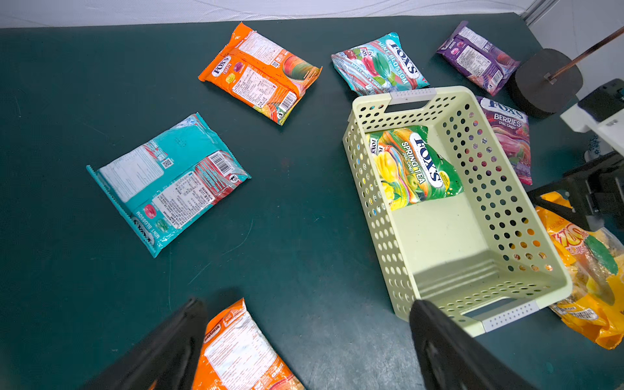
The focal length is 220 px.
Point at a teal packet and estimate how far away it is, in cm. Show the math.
Position in the image: (167, 180)
Edge pixels: (143, 143), (201, 215)
Size in pixels = √((201 - 143)² + (215 - 143)²) = 92 px
Actual size ≈ 12.2 cm
Distance from the camera = focal length · actual size / size in pixels = 220 · 12.2 / 92 = 29.2 cm
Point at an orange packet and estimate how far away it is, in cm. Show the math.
Position in the image: (258, 72)
Edge pixels: (221, 51), (301, 96)
Size in pixels = √((301 - 221)² + (96 - 51)²) = 92 px
Actual size ≈ 16.2 cm
Distance from the camera = focal length · actual size / size in pixels = 220 · 16.2 / 92 = 38.7 cm
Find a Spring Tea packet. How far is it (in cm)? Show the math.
Position in the image: (419, 176)
Edge pixels: (403, 127), (425, 200)
Size in pixels = √((425 - 403)² + (200 - 127)²) = 76 px
Actual size ≈ 12.0 cm
Distance from the camera = focal length · actual size / size in pixels = 220 · 12.0 / 76 = 34.7 cm
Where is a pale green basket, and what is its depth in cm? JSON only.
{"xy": [466, 252], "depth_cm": 33.9}
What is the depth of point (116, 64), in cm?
35.2
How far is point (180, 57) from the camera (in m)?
0.374
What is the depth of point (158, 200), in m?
0.277
